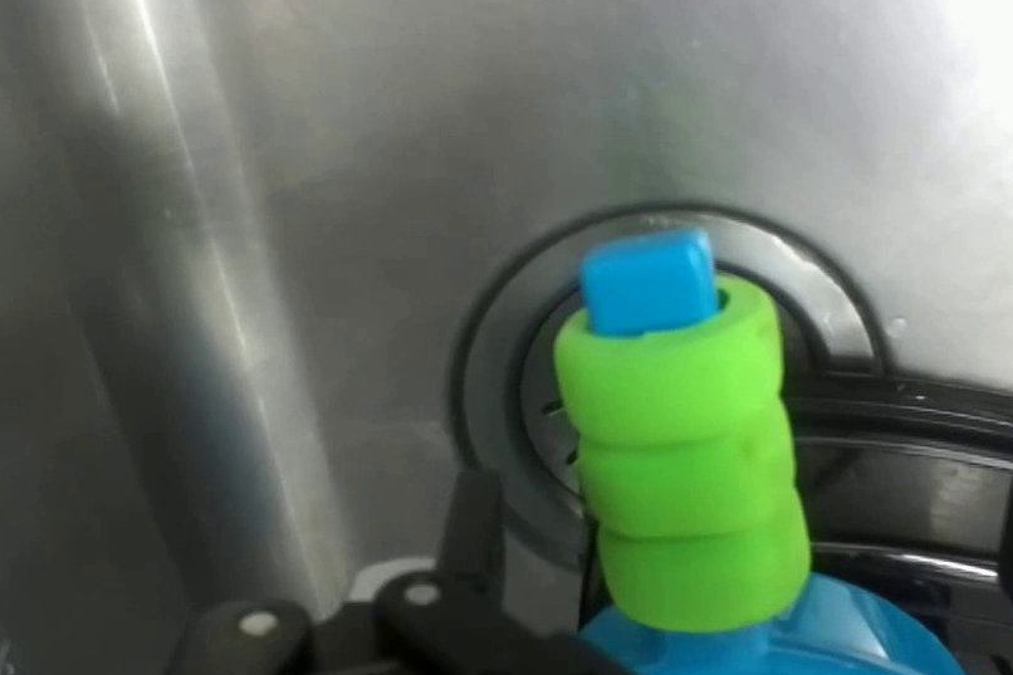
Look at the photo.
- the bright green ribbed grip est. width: 3 centimeters
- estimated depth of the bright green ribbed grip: 13 centimeters
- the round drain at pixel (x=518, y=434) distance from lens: 25 centimeters
